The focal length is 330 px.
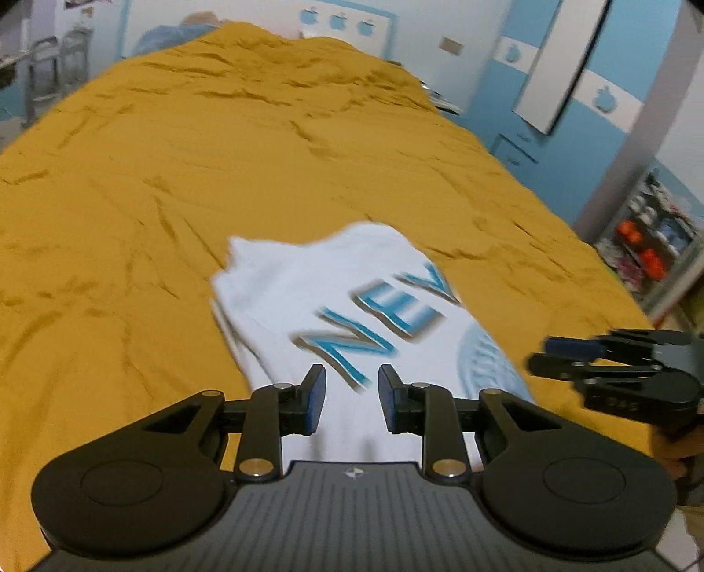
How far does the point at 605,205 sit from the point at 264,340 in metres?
1.946

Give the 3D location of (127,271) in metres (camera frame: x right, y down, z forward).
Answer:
(-0.261, -0.027, 0.316)

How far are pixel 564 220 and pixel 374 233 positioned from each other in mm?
1630

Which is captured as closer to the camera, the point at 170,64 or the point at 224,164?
the point at 224,164

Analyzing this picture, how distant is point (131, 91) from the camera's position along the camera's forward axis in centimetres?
69.2

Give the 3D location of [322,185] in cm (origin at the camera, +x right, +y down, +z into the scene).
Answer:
(-5.1, -18.8, 54.1)

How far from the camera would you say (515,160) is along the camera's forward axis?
1780 millimetres

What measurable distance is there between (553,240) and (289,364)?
0.662 meters

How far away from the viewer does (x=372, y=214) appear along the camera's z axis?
1.666ft

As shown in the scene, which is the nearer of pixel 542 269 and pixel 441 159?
pixel 542 269

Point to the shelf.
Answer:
(650,246)

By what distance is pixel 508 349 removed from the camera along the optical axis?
0.360 meters

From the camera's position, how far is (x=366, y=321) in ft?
1.038

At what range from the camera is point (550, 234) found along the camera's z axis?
654 millimetres

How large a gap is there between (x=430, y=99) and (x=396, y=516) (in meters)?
1.728

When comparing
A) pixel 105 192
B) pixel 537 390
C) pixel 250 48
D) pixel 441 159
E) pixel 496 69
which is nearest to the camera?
pixel 537 390

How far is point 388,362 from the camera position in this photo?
0.283 meters

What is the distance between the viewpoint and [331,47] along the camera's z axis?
1.225 metres
